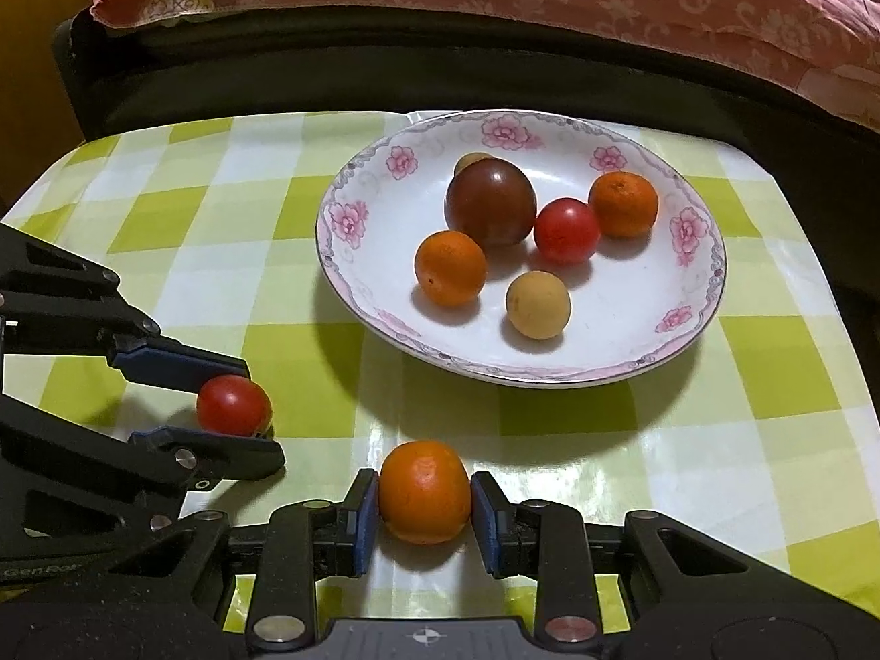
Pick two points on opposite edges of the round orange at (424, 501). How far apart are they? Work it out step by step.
Physical size ≈ 3.0 cm
Edge pixels: (424, 440), (424, 545)
Size in the image = 545 - 440 = 105 px
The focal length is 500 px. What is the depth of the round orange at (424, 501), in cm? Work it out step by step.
Depth = focal length · physical size / size in the image = 500 · 3.0 / 105 = 14.3 cm
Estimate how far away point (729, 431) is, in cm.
17.5
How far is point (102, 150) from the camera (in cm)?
31.3
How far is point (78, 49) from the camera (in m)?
0.27
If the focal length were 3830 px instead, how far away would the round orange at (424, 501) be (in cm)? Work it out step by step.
Depth = focal length · physical size / size in the image = 3830 · 3.0 / 105 = 109.4 cm
